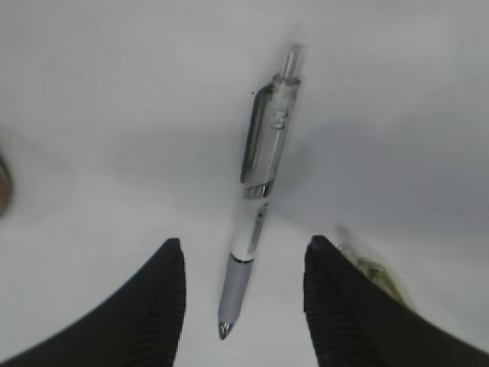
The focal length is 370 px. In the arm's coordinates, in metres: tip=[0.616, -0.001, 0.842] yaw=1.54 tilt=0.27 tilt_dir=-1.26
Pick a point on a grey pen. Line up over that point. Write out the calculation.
Grey pen: pixel (257, 202)
Where the gripper would land: (264, 186)
Error right in the picture: about -0.003 m
Error up in the picture: about -0.008 m
Picture right, in the arm's axes = (cos(yaw), sin(yaw)) = (cos(1.54), sin(1.54)) = (0.031, 1.000)
Picture up, in the arm's axes = (-sin(yaw), cos(yaw)) = (-1.000, 0.031)
Move = error right * picture right + error up * picture up = -0.003 * (0.031, 1.000) + (-0.008) * (-1.000, 0.031) = (0.008, -0.003) m
Target = tip + move = (0.616, -0.001) + (0.008, -0.003) = (0.624, -0.004) m
Length of the move = sqrt(0.008^2 + (-0.003)^2) = 0.009 m
Lined up to begin with (within 0.02 m)? 0.009 < 0.02, so yes
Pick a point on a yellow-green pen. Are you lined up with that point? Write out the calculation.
Yellow-green pen: pixel (373, 271)
Where the gripper would land: (264, 186)
Error right in the picture: about 0.049 m
Error up in the picture: about -0.039 m
Picture right, in the arm's axes = (cos(yaw), sin(yaw)) = (cos(1.54), sin(1.54)) = (0.031, 1.000)
Picture up, in the arm's axes = (-sin(yaw), cos(yaw)) = (-1.000, 0.031)
Move = error right * picture right + error up * picture up = 0.049 * (0.031, 1.000) + (-0.039) * (-1.000, 0.031) = (0.041, 0.048) m
Target = tip + move = (0.616, -0.001) + (0.041, 0.048) = (0.657, 0.047) m
Length of the move = sqrt(0.041^2 + 0.048^2) = 0.063 m
Lined up (within 0.02 m)? 0.063 >= 0.02, so no
